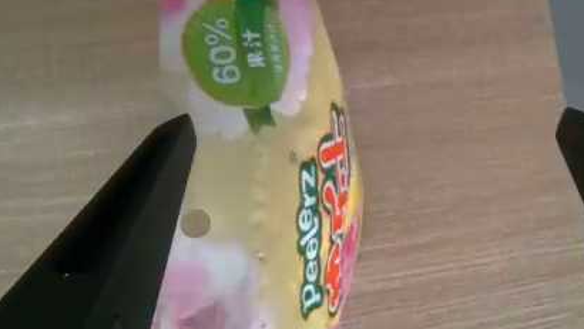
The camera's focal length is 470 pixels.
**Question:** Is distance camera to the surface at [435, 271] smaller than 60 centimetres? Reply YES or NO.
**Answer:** YES.

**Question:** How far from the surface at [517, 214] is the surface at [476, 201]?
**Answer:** 3.3 centimetres.

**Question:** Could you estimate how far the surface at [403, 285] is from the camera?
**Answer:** 31.4 centimetres.

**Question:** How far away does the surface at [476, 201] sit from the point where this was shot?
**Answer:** 32.0 centimetres.

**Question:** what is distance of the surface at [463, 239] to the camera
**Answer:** 31.8 centimetres.

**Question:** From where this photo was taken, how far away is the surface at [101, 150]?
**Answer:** 30.3 centimetres.

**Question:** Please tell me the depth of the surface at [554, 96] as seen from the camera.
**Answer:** 32.6 centimetres.

